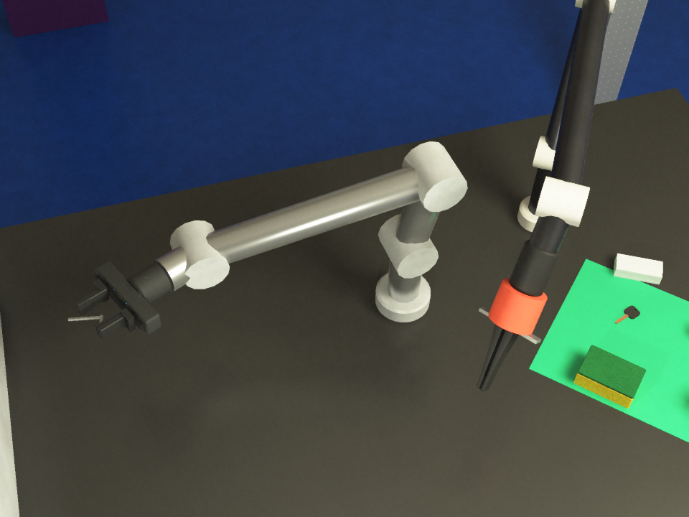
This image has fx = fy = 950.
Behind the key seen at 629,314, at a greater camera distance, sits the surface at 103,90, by 1.50 metres.
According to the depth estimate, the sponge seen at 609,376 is 1.59 metres from the camera.
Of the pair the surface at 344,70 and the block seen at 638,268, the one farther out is the surface at 344,70.
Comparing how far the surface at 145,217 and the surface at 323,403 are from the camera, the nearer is the surface at 323,403.
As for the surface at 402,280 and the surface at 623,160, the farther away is the surface at 623,160.
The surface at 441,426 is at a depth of 1.57 metres.
